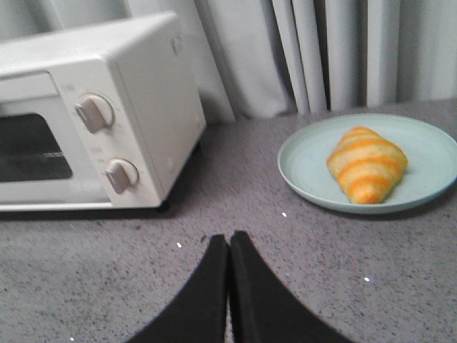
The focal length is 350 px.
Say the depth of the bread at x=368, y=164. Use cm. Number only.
36.9
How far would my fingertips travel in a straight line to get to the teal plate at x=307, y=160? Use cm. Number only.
36.6
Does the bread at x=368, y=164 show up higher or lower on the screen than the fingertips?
higher
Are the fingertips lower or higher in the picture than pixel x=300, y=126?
lower
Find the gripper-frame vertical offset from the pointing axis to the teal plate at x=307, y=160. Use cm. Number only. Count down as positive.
8.9
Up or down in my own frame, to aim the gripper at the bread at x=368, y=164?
down
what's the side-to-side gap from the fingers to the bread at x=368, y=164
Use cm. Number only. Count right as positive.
14.7
